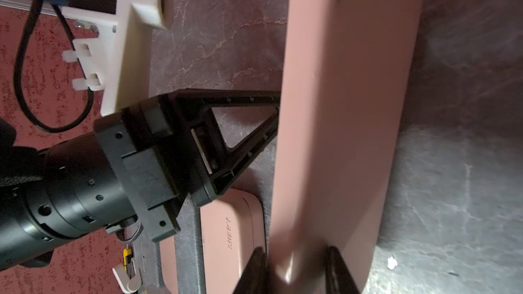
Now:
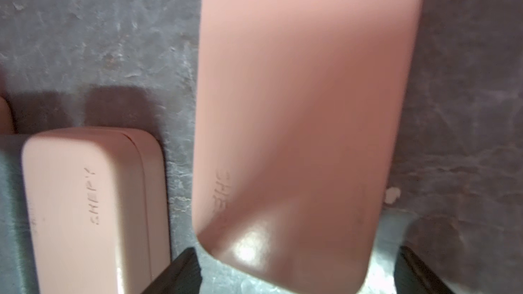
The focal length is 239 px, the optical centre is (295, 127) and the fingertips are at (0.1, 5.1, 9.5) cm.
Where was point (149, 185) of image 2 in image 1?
[255, 229]
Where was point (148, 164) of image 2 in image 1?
[255, 217]
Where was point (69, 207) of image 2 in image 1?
[219, 236]
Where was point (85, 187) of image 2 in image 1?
[226, 228]
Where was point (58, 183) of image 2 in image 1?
[214, 222]
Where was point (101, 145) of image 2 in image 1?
[233, 206]
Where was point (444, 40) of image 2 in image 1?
[414, 166]
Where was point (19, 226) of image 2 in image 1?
[198, 241]
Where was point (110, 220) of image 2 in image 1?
[237, 247]
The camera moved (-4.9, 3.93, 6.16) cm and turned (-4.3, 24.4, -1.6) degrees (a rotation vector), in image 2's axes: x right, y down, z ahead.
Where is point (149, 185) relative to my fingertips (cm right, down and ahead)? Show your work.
Match in image 1: (255, 229)
Lens distortion: small, but non-square pixels can throw off triangulation
Depth by eye ≈ 12.2 cm
Right of the camera ≈ -7.4 cm
Down from the camera ≈ 2.7 cm
Offset = (right, down, depth) − fingertips = (-7.4, 2.7, 12.2) − (0.1, 5.1, 9.5) = (-7.5, -2.4, 2.7) cm
Between the fingers? no
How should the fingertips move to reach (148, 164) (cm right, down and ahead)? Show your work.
Match in image 1: (255, 217)
Lens distortion: small, but non-square pixels can throw off triangulation
Depth by eye ≈ 12.2 cm
Right of the camera = (x − centre x) × depth / focal length = (148 − 295) × 12.2 / 239 = -7.5 cm
Down from the camera = (y − centre y) × depth / focal length = (164 − 127) × 12.2 / 239 = 1.9 cm
Offset = (right, down, depth) − fingertips = (-7.5, 1.9, 12.2) − (0.1, 5.1, 9.5) = (-7.6, -3.2, 2.7) cm
Between the fingers? no
